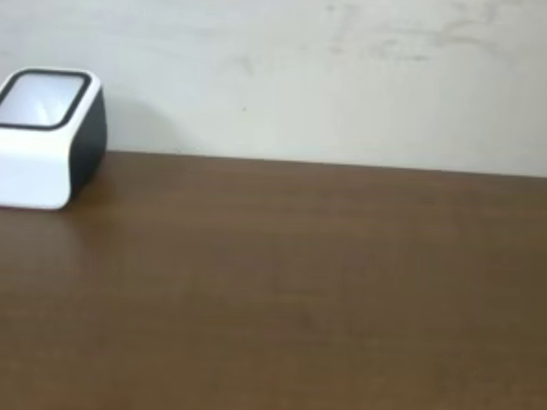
Question: Please report the distance between the lens and the spot at pixel <148, 399>. Report lengths in inches. Return JSON.
Answer: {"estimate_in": 13.0}

Question: checking depth order, the spot at pixel <23, 346> or the spot at pixel <339, 60> nearer the camera? Return JSON.
Answer: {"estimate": "spot at pixel <23, 346>"}

Question: Guess how far the spot at pixel <132, 60> is from the lens. Report lengths in inches. Return JSON.
Answer: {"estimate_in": 23.9}

Question: Need depth of the spot at pixel <429, 85> from the camera. Report lengths in inches. Return JSON.
Answer: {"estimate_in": 23.0}

Question: What's the distance to the spot at pixel <28, 119> from the camera position? Report lengths in inches. Return JSON.
Answer: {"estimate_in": 20.9}

